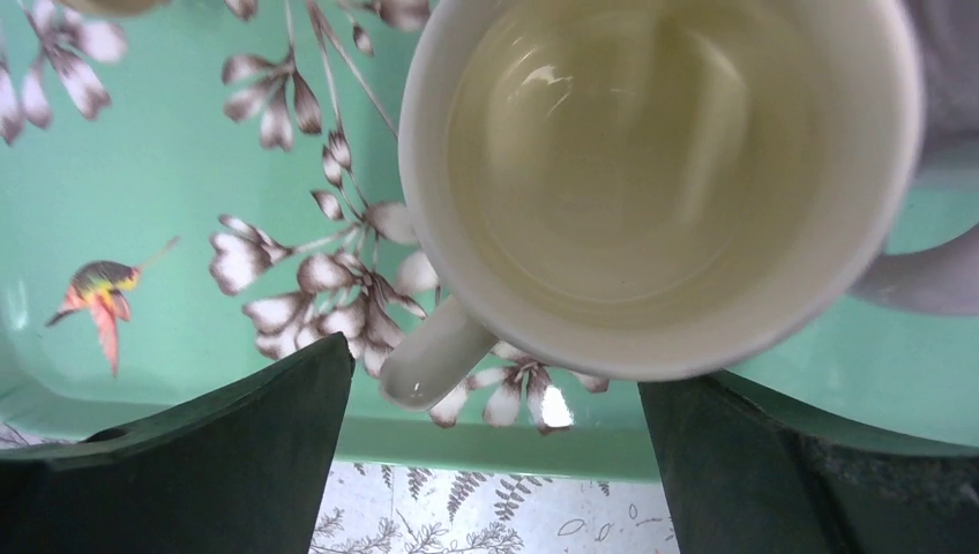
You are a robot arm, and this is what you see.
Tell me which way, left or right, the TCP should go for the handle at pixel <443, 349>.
left
